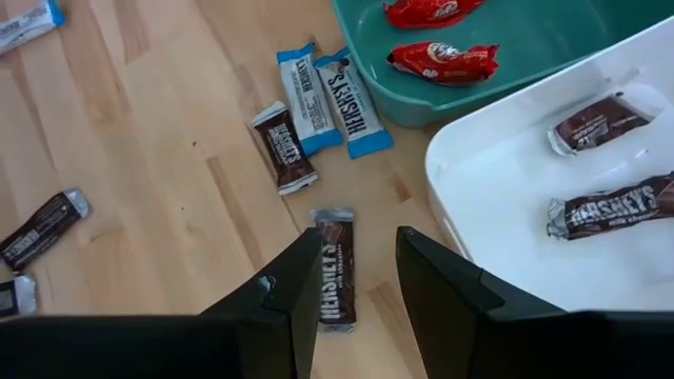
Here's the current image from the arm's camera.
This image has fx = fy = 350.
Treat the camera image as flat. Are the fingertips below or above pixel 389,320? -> Above
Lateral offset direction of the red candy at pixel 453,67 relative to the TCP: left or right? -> Right
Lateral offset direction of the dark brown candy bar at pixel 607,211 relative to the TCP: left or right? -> Right
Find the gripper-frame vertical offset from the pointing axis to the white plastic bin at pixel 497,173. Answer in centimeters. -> Down 2.0 cm
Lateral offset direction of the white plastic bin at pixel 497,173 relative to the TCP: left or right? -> Right
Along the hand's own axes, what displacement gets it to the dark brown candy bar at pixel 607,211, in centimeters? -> Right 16.0 cm, down 3.3 cm and forward 10.1 cm
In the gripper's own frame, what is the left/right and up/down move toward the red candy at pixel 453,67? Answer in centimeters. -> Right 7.3 cm and up 5.0 cm
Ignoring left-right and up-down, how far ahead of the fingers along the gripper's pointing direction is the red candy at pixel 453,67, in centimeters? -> Approx. 16.3 cm
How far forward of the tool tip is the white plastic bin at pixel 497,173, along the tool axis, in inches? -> Approx. 5.4 in
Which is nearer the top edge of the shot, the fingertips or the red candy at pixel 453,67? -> The red candy at pixel 453,67
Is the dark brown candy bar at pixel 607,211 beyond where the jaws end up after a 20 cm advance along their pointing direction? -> No
